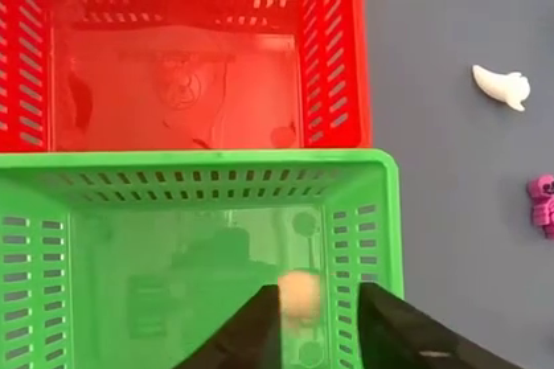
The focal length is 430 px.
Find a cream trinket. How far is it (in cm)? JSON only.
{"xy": [299, 296], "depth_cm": 21.2}
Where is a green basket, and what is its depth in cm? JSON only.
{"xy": [15, 265], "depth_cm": 15.8}
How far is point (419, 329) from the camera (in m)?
0.077
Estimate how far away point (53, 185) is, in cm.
16.5
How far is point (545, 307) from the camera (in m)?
0.235
